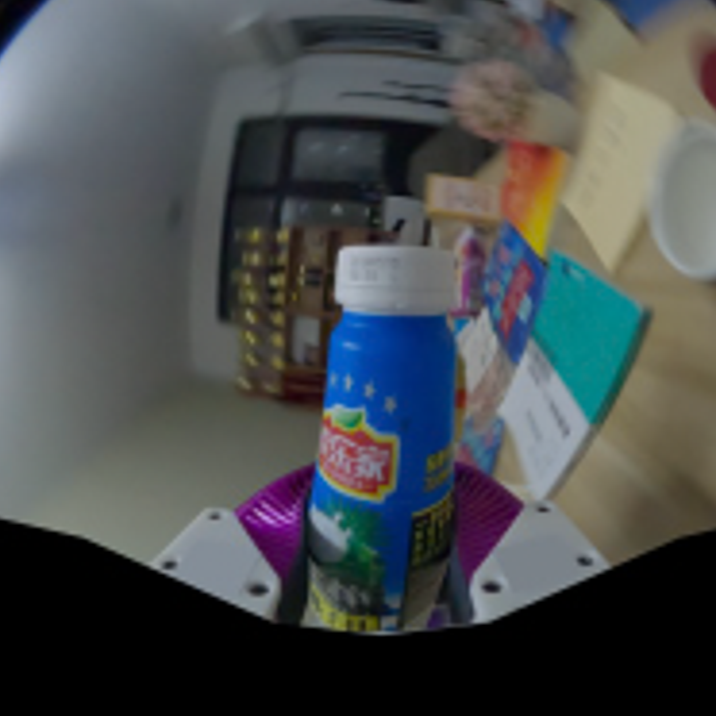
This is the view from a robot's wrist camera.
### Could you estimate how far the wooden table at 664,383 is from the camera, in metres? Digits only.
0.187

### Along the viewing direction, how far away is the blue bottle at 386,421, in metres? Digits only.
0.089

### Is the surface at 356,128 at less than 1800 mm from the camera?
no

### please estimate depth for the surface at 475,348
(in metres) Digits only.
0.672

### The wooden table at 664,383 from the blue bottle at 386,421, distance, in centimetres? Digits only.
26.1

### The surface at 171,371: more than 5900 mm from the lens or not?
no

